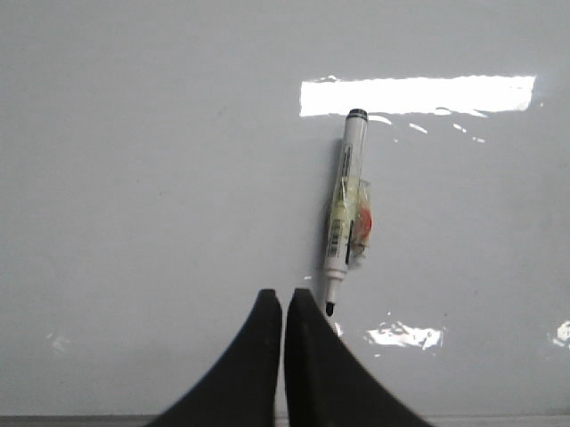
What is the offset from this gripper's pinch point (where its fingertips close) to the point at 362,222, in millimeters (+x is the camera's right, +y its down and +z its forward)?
(50, -15, 169)

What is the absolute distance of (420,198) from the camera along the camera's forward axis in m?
0.309

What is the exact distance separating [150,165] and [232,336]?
0.417 feet

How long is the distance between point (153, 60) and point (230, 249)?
0.153 meters

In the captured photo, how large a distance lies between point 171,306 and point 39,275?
0.274 feet

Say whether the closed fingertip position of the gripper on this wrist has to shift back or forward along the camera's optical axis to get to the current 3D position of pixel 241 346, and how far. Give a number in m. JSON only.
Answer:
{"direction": "back", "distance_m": 0.033}

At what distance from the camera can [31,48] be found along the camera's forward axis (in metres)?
0.320

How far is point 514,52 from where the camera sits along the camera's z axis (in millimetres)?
347

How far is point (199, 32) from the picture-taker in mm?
334

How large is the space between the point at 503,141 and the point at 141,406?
301 millimetres

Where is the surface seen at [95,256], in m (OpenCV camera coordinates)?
(-0.120, 0.039, 0.280)

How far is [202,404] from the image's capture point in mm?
65

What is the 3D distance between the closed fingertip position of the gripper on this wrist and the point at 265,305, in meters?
0.017

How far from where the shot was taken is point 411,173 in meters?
0.314

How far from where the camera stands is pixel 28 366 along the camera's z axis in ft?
0.848

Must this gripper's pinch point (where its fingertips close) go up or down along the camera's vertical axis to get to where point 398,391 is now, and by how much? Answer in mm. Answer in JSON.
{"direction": "down", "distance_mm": 86}

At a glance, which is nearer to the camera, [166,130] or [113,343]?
[113,343]

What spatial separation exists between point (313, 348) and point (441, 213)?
24.6 centimetres

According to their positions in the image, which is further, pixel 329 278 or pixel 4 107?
pixel 4 107

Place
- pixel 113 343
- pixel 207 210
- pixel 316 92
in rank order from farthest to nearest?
pixel 316 92
pixel 207 210
pixel 113 343

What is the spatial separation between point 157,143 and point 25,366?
0.157 meters

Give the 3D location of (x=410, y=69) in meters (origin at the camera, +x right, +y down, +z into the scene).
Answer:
(0.095, -0.096, 0.338)

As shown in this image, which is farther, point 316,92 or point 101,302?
point 316,92

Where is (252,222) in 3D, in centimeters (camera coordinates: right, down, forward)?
(-2.2, 1.8, 29.5)

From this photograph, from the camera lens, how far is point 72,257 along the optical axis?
0.279m

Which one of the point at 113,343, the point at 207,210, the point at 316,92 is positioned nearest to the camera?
the point at 113,343

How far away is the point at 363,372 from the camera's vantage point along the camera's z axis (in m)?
0.078
